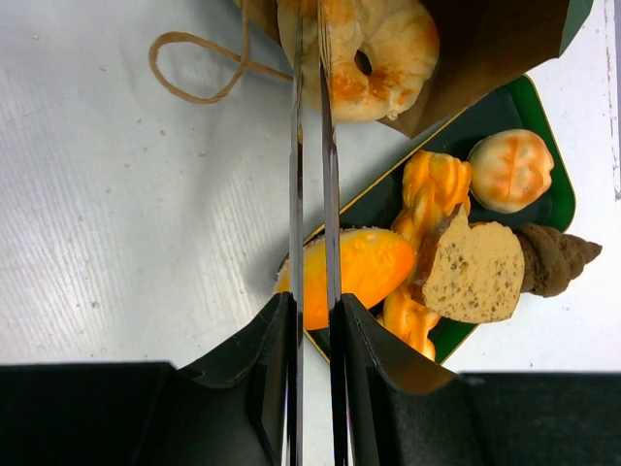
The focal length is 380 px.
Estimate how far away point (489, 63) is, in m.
0.209
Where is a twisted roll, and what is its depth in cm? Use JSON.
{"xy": [432, 194], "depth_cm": 32.0}
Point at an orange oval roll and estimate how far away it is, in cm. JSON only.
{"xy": [364, 267], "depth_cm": 26.8}
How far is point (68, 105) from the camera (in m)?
0.231
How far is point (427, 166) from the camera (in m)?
0.324
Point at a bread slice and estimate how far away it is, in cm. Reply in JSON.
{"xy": [471, 273], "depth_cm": 30.5}
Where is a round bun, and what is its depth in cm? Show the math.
Location: (509, 170)
Edge pixels: (471, 184), (553, 157)
Size in pixels = sqrt((553 - 471)^2 + (184 - 157)^2) = 86 px
Real size: about 7.6 cm
Distance from the camera = focal length * real size / size in pixels = 380 * 7.6 / 86 = 33.6 cm
